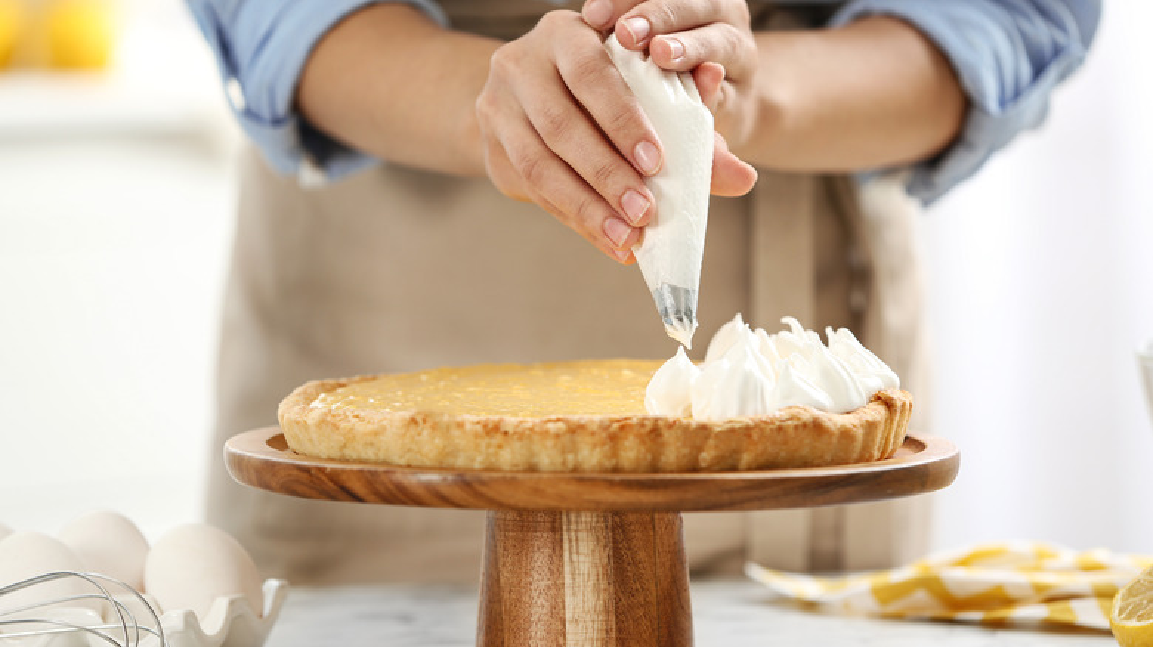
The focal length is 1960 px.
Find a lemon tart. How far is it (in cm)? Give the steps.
Pixel: (568, 423)
Edge pixels: (280, 414), (900, 436)
Apparent span = √((900 − 280)² + (436 − 414)²) = 620 px
Real span ≈ 22.8 cm
Depth = focal length × real span / apparent span = 1960 × 22.8 / 620 = 72.1 cm
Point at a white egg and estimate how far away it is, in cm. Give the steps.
Pixel: (200, 570)
Edge pixels: (145, 563), (259, 578)
Apparent span = √((259 − 145)² + (578 − 563)²) = 115 px
Real span ≈ 4.9 cm
Depth = focal length × real span / apparent span = 1960 × 4.9 / 115 = 83.5 cm
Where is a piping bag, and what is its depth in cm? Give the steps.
Pixel: (673, 186)
Edge pixels: (643, 53), (688, 346)
Apparent span = √((688 − 643)² + (346 − 53)²) = 296 px
Real span ≈ 11.9 cm
Depth = focal length × real span / apparent span = 1960 × 11.9 / 296 = 78.8 cm
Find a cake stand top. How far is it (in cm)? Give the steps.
Pixel: (586, 486)
Edge pixels: (231, 469), (952, 480)
Apparent span = √((952 − 231)² + (480 − 469)²) = 721 px
Real span ≈ 25.2 cm
Depth = focal length × real span / apparent span = 1960 × 25.2 / 721 = 68.5 cm
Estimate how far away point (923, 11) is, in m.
1.092
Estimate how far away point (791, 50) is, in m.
1.016
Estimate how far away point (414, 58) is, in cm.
101.1
